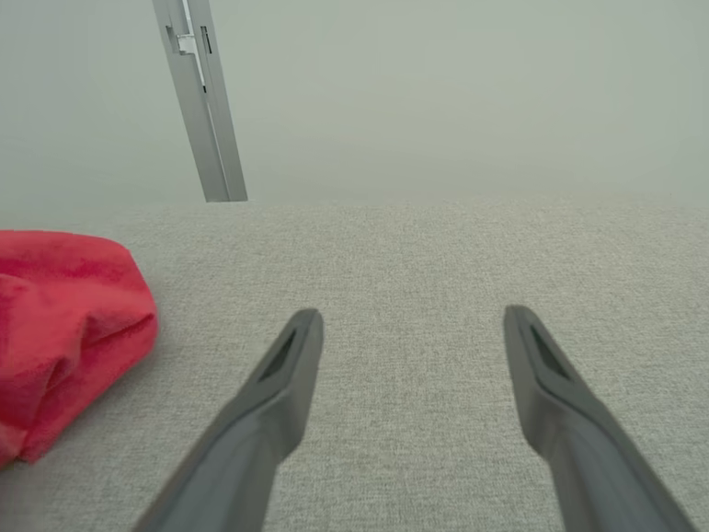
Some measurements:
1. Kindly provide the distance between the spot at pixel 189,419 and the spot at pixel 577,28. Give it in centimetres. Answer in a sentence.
The distance separating the spot at pixel 189,419 and the spot at pixel 577,28 is roughly 69.7 cm.
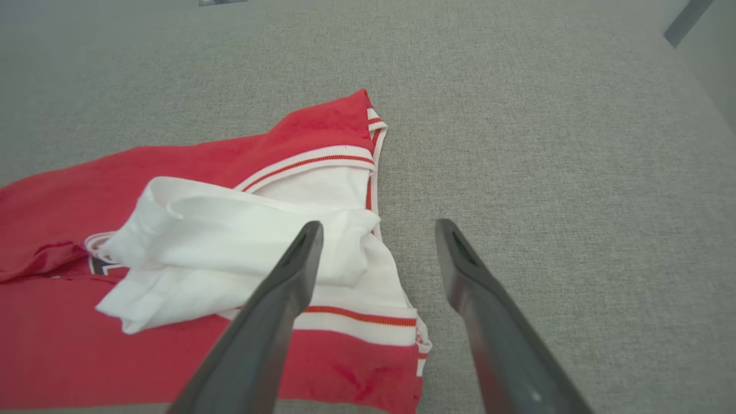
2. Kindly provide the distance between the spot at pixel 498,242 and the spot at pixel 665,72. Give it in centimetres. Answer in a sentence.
The distance separating the spot at pixel 498,242 and the spot at pixel 665,72 is roughly 23.1 cm.
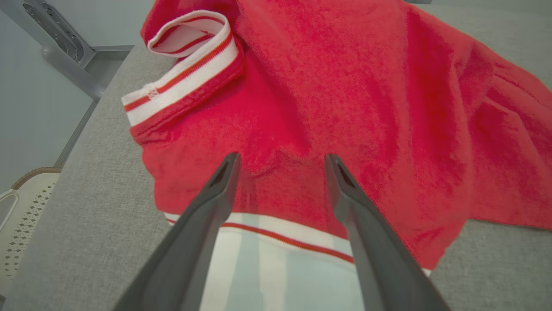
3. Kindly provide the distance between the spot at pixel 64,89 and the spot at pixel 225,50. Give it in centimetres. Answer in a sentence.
The distance separating the spot at pixel 64,89 and the spot at pixel 225,50 is roughly 65.8 cm.
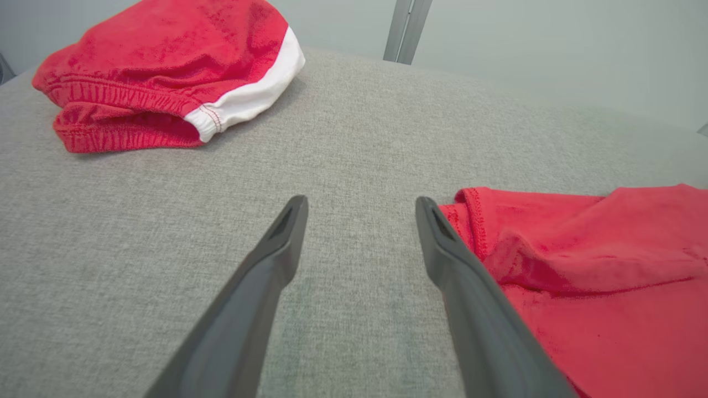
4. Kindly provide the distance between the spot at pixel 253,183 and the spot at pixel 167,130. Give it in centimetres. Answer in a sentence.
The distance separating the spot at pixel 253,183 and the spot at pixel 167,130 is roughly 7.1 cm.
